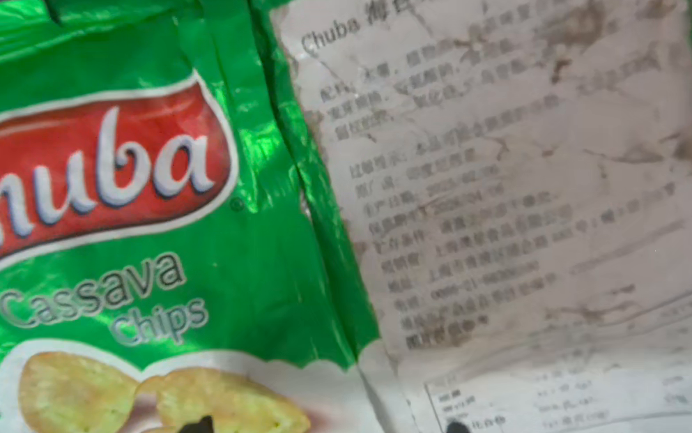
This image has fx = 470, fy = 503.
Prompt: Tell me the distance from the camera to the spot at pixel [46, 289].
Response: 104 millimetres

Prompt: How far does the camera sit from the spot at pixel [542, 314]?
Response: 115 millimetres

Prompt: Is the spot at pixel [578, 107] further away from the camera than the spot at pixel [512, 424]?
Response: no

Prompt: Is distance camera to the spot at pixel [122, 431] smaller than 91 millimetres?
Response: no

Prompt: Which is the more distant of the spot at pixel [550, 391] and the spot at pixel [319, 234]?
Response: the spot at pixel [550, 391]

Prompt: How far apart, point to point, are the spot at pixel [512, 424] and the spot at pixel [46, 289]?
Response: 119 millimetres

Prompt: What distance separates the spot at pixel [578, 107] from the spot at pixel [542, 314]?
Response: 46 millimetres

